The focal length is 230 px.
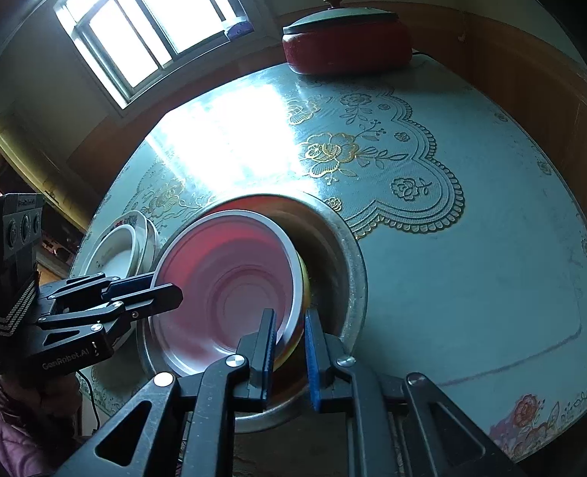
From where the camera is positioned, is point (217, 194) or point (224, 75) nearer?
point (217, 194)

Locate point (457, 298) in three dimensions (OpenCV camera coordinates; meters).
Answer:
(0.123, 0.042, 0.139)

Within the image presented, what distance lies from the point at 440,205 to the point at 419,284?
83 mm

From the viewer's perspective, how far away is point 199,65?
106.1cm

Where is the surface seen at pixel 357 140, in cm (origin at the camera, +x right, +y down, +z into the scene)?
(8.0, -12.4, 27.0)

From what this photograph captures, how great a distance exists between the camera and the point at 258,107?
43.4 centimetres

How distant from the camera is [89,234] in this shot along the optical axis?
0.436 m

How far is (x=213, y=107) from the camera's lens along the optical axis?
55.3 cm

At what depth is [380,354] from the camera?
139mm

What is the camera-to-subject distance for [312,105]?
0.366 meters

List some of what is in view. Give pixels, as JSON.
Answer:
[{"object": "window", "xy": [142, 37]}]

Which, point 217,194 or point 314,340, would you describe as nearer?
point 314,340

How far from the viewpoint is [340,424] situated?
0.390 ft

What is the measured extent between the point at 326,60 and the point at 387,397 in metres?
0.548

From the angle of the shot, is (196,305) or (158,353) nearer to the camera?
(158,353)

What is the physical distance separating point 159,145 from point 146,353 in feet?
1.970

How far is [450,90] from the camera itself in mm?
294

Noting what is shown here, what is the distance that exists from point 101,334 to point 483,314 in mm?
246
